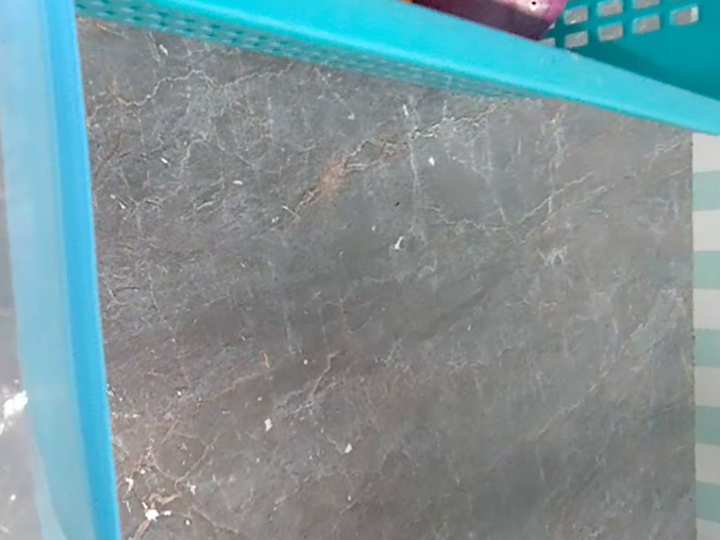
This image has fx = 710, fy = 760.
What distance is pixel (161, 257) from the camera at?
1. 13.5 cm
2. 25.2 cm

2

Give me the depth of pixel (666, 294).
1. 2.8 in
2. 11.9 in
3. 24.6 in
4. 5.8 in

3

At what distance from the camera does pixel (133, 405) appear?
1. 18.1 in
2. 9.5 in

2

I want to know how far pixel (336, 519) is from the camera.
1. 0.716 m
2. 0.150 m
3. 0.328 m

3

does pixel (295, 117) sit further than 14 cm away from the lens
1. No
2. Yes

2

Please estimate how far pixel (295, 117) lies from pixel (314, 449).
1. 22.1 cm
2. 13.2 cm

2

